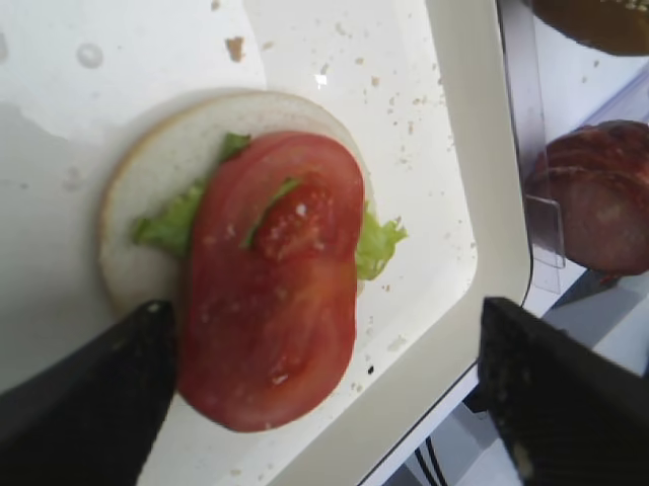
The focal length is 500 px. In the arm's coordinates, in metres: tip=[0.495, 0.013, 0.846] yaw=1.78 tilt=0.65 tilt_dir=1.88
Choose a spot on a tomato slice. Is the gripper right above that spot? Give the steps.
Tomato slice: at (275, 293)
Spot straight below the gripper: (271, 295)
Offset right in the image ≈ 0.001 m
Offset up in the image ≈ 0.000 m
Image right, in the arm's axes = (cos(yaw), sin(yaw)) = (cos(1.78), sin(1.78)) = (-0.208, 0.978)
Image up, in the arm's axes = (-sin(yaw), cos(yaw)) = (-0.978, -0.208)
Move = offset right × image right + offset up × image up = 0.001 × (-0.208, 0.978) + 0.000 × (-0.978, -0.208) = (0.000, 0.001) m
Target = tip + move = (0.495, 0.013) + (0.000, 0.001) = (0.495, 0.014) m
Distance to move = √(0.000² + 0.001²) = 0.001 m
Lined up (within 0.02 m)? 0.001 < 0.02, so yes
